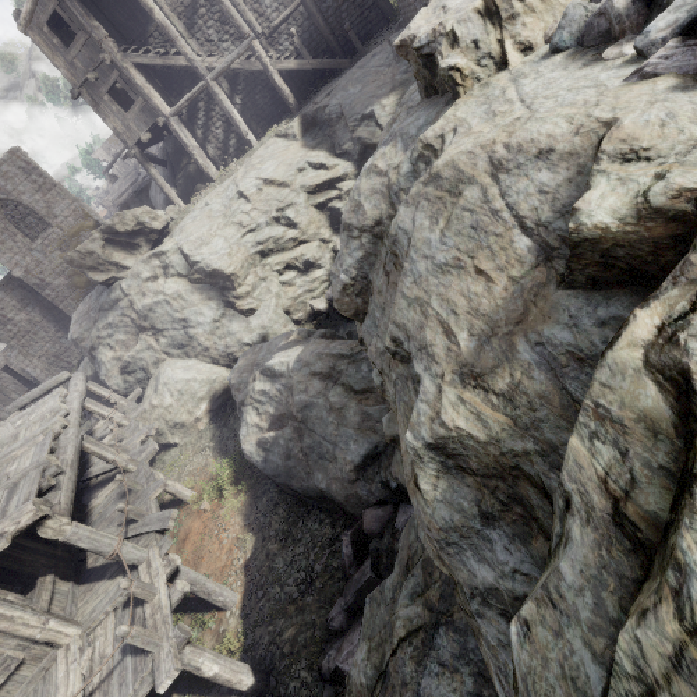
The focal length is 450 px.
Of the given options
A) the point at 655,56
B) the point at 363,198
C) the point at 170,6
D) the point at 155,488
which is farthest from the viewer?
the point at 170,6

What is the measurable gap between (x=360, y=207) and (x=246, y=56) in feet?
54.0

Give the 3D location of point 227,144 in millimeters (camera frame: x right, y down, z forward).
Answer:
(-5871, -9892, 21917)

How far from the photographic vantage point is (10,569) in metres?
9.72

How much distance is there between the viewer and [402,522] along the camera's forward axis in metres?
7.52

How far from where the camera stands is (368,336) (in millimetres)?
5401

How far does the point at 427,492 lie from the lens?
3.19m

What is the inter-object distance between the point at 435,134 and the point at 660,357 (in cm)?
373

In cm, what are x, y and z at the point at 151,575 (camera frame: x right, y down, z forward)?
(-406, 467, 899)

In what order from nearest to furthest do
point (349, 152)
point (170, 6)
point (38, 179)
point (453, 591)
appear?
1. point (453, 591)
2. point (349, 152)
3. point (170, 6)
4. point (38, 179)

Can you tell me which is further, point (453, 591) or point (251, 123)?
point (251, 123)

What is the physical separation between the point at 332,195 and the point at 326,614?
45.1 ft

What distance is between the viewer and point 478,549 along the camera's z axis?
9.48ft

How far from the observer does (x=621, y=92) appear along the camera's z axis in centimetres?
281

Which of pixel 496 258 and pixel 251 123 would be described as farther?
pixel 251 123

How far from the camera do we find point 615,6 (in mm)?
3371

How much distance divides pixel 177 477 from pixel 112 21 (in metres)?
19.2

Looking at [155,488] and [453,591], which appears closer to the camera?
[453,591]

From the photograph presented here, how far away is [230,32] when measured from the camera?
1966cm

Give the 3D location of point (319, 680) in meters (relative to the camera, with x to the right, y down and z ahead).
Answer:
(-0.53, 6.18, 8.09)

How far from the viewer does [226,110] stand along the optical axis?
1918cm

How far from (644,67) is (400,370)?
101 inches

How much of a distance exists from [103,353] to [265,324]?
8.61 m
